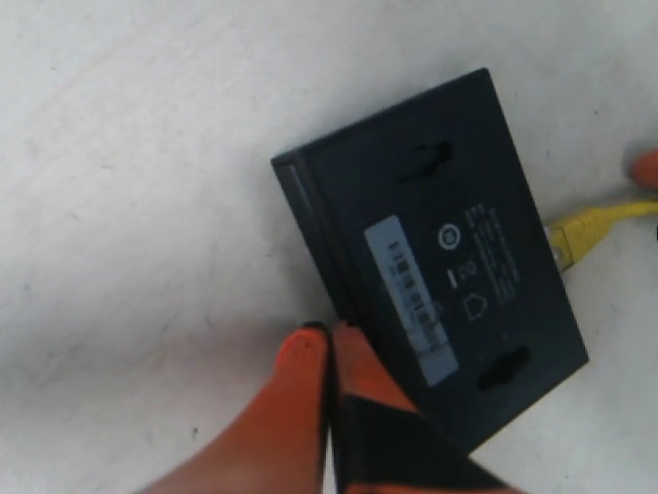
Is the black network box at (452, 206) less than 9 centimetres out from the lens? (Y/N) N.
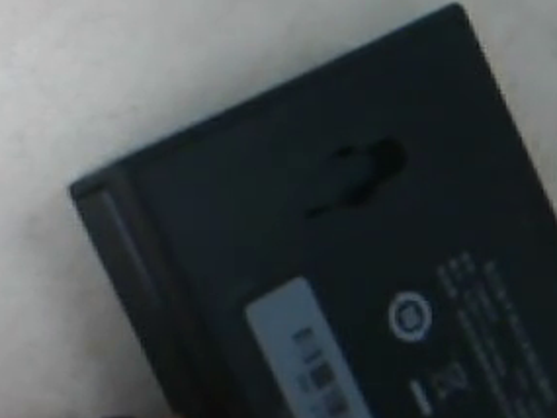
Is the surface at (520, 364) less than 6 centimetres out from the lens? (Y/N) N.
